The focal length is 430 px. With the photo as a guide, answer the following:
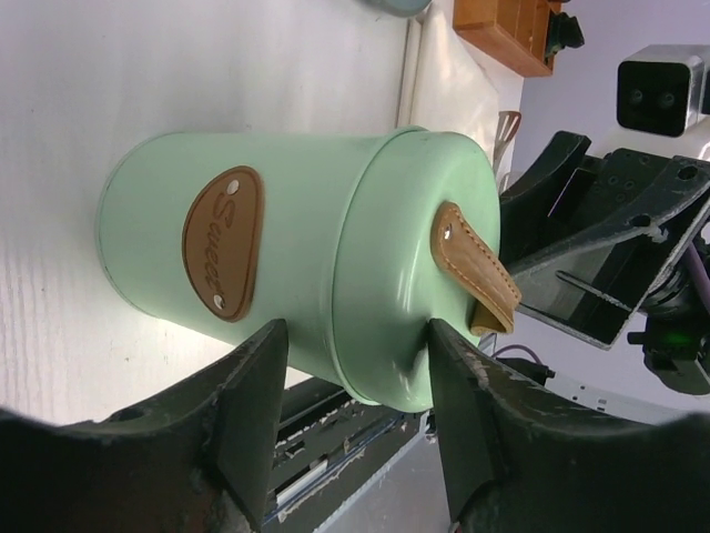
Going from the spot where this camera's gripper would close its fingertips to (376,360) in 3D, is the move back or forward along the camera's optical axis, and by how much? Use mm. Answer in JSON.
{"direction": "back", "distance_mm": 18}

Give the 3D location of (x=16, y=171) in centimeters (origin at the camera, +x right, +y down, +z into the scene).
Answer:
(-13.7, -3.7, 17.0)

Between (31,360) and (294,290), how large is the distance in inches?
5.32

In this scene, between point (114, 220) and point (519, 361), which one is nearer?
point (114, 220)

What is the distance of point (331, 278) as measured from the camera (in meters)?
0.13

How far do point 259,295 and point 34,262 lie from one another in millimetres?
109

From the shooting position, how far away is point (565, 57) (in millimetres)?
797

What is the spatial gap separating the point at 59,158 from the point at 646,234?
0.874 ft

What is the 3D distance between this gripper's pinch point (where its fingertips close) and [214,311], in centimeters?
5.4

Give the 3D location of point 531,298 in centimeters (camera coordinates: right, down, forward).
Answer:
(7.9, 1.5, 19.9)

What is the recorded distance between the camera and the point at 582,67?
30.83 inches

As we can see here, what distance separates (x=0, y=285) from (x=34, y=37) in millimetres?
99

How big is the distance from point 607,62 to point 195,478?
92.6 cm

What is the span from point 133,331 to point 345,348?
0.15 m

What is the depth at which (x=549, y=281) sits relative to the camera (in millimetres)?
201

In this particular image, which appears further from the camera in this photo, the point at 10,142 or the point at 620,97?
the point at 620,97

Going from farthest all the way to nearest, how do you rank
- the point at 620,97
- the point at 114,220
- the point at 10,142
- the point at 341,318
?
the point at 620,97 → the point at 114,220 → the point at 10,142 → the point at 341,318

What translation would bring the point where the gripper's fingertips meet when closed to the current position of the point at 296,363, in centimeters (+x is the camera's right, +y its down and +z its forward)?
(-2.0, 1.5, 0.3)

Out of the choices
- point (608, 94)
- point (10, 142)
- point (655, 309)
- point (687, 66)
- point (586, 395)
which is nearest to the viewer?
point (10, 142)

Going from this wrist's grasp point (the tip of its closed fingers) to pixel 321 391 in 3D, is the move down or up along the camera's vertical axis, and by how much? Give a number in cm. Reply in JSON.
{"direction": "down", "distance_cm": 9.5}

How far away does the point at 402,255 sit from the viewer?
0.409 ft

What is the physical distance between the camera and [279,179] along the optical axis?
14.9cm

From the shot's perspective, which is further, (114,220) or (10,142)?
(114,220)

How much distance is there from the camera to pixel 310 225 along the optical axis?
0.14 m

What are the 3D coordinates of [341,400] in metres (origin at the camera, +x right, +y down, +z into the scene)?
(-0.020, 0.131, 0.420)

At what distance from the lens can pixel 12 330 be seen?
0.584 feet

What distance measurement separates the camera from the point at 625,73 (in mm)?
242
